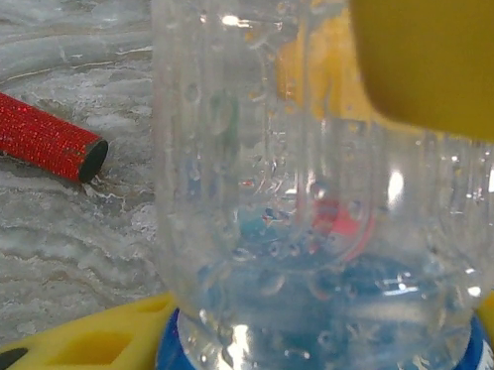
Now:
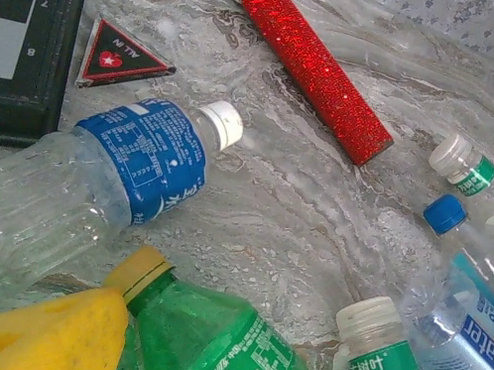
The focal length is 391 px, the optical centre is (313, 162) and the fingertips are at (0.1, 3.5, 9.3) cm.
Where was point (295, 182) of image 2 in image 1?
[2, 244]
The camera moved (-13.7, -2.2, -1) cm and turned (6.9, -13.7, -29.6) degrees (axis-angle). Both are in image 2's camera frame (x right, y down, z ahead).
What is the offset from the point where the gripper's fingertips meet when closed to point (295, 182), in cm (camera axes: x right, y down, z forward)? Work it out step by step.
Same point in image 1: (2, 244)
Lens distortion: small
With the camera's turn undone = (2, 244) rotated by (-6.9, 13.7, 29.6) degrees = (117, 155)
Shift in x = 117 - 295 = -178 px
Pixels from centre = 117 - 313 = -196 px
Depth = (focal length × move right - pixels from centre × move ahead) / shift = (391 × (-13.7) - (-196) × (-1)) / (-178) = (-5356.7 - 196) / (-178) = -5552.7 / (-178) = 31.2 cm
Right of the camera = (x - centre x) × depth / focal length = (295 - 313) × 31.2 / 391 = -1.4 cm
Down from the camera = (y - centre y) × depth / focal length = (182 - 162) × 31.2 / 391 = 1.6 cm
From the fingertips = (right, down, depth) - fingertips = (-1.4, 1.6, 31.2) - (0.1, 3.5, 9.3) = (-1.5, -1.9, 21.9) cm
If I closed now, would that point be between the fingertips? no
